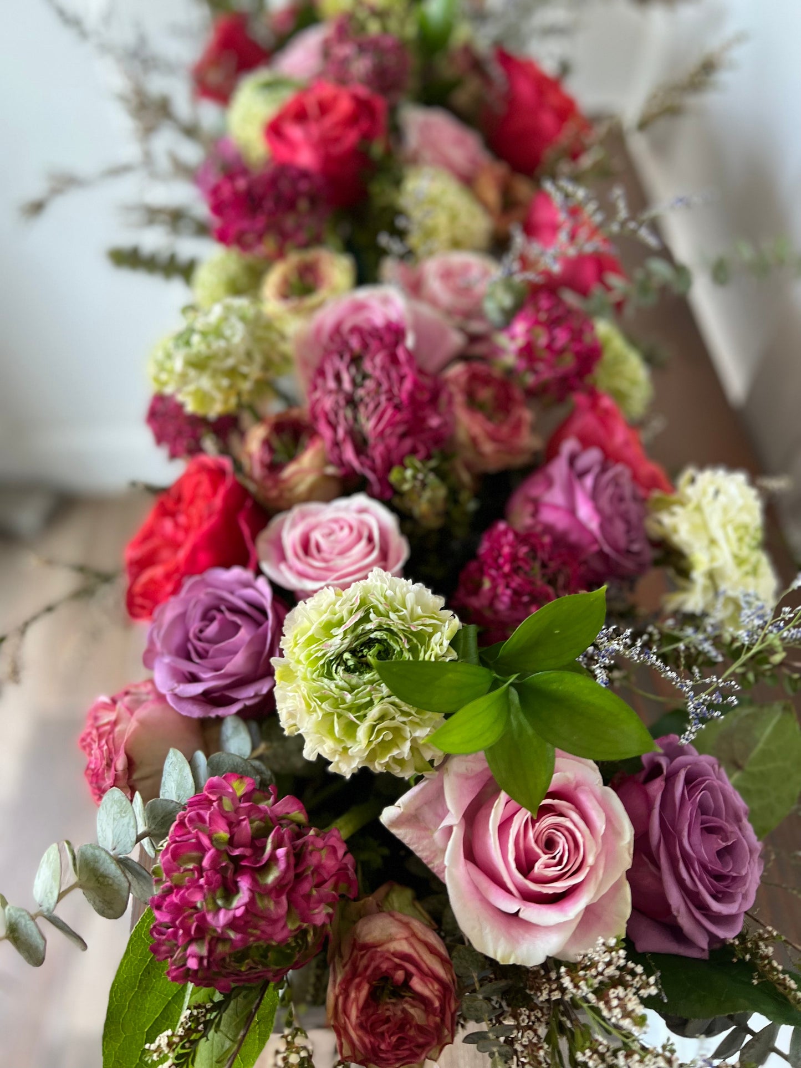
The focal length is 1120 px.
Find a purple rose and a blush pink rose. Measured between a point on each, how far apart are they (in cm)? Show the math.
Purple rose: pixel (688, 852), depth: about 34.4 cm
Blush pink rose: pixel (523, 858), depth: about 33.6 cm
Difference across the image: about 5.2 cm
Depth difference = 34.4 - 33.6 = 0.8 cm
Total distance = sqrt(difference across the image^2 + depth difference^2) = sqrt(5.2^2 + 0.8^2) = 5.3 cm
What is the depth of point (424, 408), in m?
0.450
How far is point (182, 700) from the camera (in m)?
0.393
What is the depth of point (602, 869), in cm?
33.0
